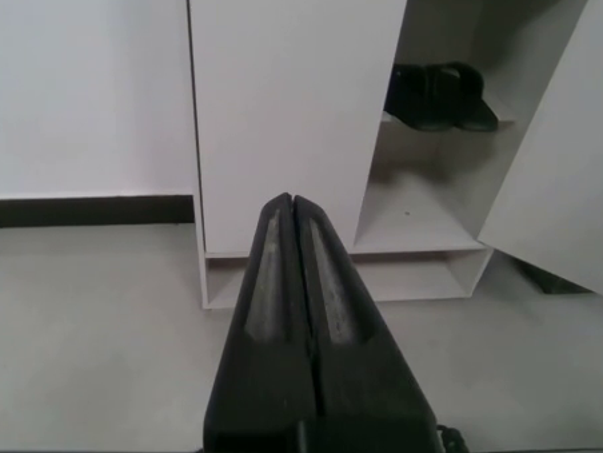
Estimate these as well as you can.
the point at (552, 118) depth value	727mm.
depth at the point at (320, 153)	687mm.
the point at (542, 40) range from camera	736mm.
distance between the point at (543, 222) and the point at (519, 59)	294mm.
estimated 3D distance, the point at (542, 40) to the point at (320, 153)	410mm.
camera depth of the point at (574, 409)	843mm.
